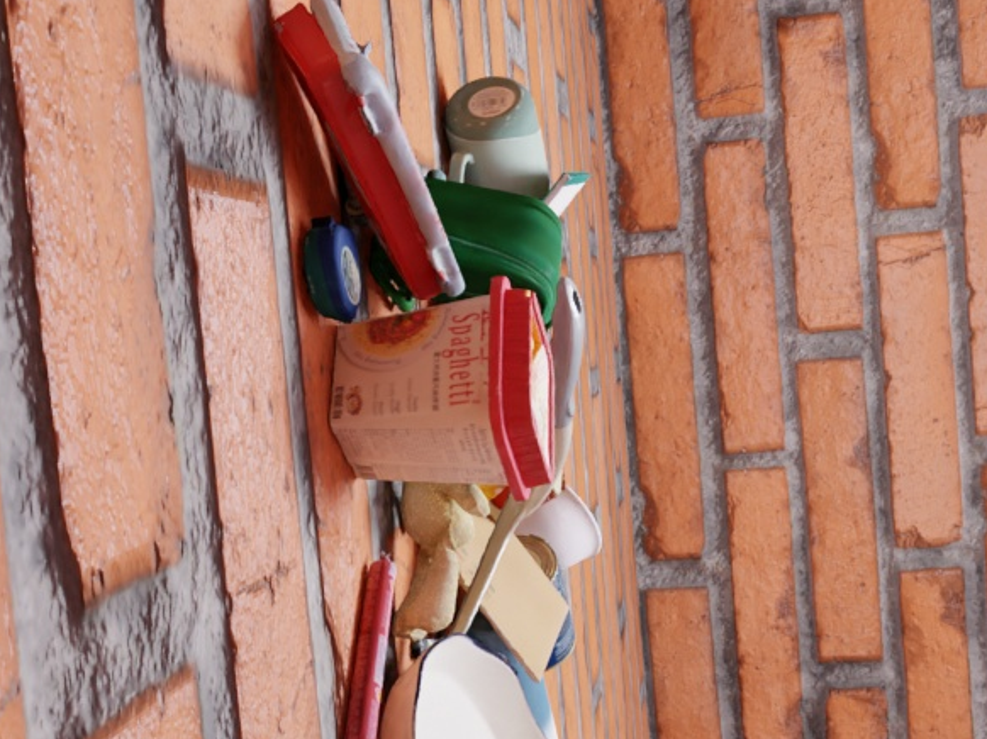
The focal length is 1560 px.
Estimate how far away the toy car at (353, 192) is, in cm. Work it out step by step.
Endpoints: (348, 87), (359, 232)
Physical size ≈ 9.3 cm
Size in the image = sqrt((359 - 348)^2 + (232 - 87)^2) = 145 px
Depth = focal length * physical size / size in the image = 1560 * 9.3 / 145 = 100.1 cm
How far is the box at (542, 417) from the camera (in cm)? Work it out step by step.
Endpoints: (548, 338), (491, 503)
Physical size ≈ 14.9 cm
Size in the image = sqrt((548 - 491)^2 + (503 - 338)^2) = 175 px
Depth = focal length * physical size / size in the image = 1560 * 14.9 / 175 = 132.8 cm
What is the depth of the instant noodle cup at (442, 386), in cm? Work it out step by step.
Endpoints: (331, 387), (554, 387)
Physical size ≈ 13.7 cm
Size in the image = 554 - 331 = 223 px
Depth = focal length * physical size / size in the image = 1560 * 13.7 / 223 = 95.8 cm
